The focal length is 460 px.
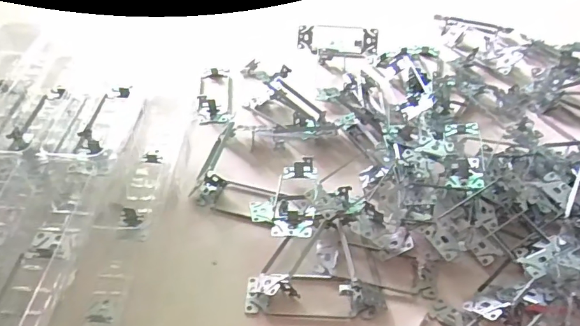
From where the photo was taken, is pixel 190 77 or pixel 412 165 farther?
pixel 190 77

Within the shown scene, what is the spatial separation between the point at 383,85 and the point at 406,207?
20.3 cm

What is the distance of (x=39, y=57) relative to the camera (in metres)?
0.440

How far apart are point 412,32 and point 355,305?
16.47 inches

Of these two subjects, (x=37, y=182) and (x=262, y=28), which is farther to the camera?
(x=262, y=28)

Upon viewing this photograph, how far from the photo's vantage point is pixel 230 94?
0.557 metres

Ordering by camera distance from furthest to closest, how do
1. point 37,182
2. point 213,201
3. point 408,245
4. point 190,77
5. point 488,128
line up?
point 190,77 > point 488,128 > point 213,201 > point 408,245 > point 37,182

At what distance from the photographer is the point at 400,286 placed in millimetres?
396

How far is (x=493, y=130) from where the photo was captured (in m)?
0.508

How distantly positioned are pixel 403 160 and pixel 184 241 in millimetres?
215

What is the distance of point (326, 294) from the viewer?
1.287 feet

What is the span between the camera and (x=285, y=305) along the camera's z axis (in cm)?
38.3

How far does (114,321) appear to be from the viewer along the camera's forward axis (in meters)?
0.342

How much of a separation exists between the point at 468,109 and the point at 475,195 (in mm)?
153

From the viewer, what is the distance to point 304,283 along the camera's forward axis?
0.398 meters

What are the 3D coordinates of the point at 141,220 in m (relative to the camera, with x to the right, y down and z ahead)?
(-0.128, 0.050, 0.400)

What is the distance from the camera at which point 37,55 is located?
17.34 inches

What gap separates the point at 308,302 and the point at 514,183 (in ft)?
0.685

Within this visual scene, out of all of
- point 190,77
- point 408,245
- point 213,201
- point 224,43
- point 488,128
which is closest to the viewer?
point 408,245

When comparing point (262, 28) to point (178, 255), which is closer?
point (178, 255)

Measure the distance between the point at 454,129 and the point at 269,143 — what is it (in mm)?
193

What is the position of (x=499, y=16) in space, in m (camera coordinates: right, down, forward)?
(0.351, -0.245, 0.779)

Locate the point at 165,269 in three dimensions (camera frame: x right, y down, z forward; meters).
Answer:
(-0.105, 0.089, 0.390)
